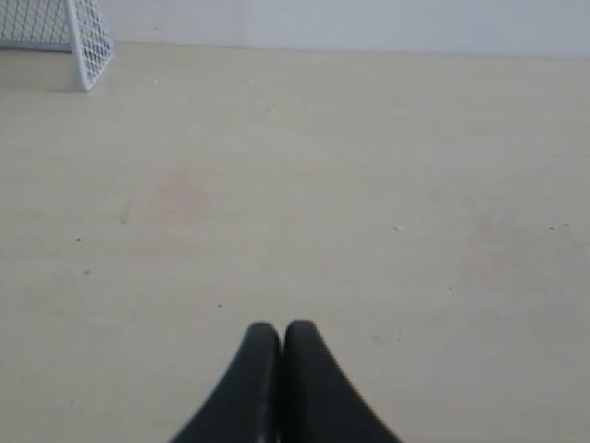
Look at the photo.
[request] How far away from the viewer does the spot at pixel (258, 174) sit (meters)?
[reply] Estimated at 0.477 meters.
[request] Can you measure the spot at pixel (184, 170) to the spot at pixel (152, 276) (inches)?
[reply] It comes to 4.6 inches.
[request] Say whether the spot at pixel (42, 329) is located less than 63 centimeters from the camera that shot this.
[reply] yes
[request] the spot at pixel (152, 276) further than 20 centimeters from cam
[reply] yes
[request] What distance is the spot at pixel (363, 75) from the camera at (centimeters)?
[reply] 62.2 centimeters, roughly.
